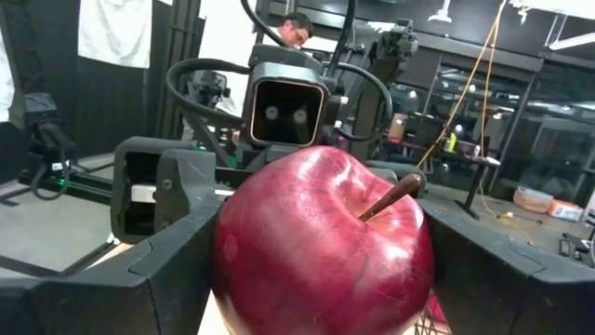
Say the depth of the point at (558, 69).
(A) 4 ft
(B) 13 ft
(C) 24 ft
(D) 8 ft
B
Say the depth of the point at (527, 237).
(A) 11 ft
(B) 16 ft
A
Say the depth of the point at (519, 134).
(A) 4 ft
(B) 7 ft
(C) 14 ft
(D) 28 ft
C
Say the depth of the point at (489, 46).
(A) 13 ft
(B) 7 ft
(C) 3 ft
A
